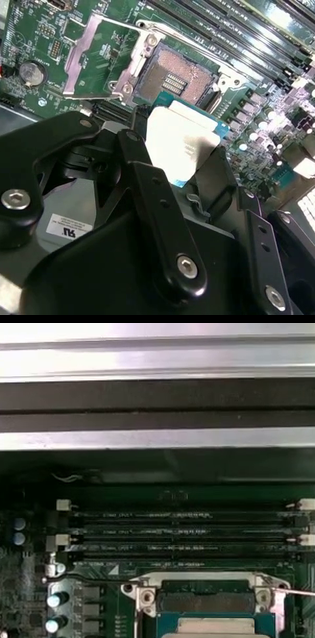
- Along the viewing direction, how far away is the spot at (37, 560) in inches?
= 10.3
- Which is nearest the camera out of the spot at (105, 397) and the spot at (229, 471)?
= spot at (105, 397)
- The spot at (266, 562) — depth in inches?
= 9.6
